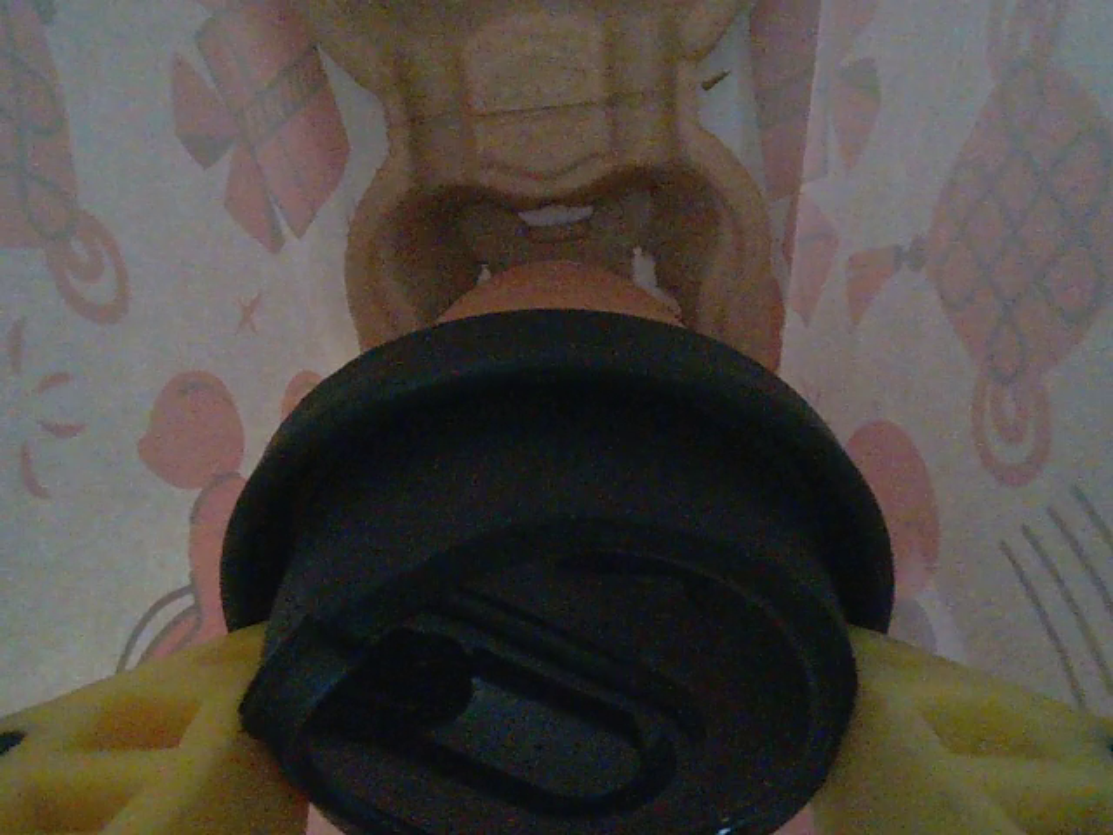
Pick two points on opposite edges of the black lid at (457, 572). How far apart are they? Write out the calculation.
Physical size ≈ 8.3 cm
Edges: (223, 572), (891, 572)
Apparent size = 891 − 223 = 668 px
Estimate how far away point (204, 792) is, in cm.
6.5
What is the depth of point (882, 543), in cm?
8.3
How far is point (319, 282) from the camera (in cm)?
17.4
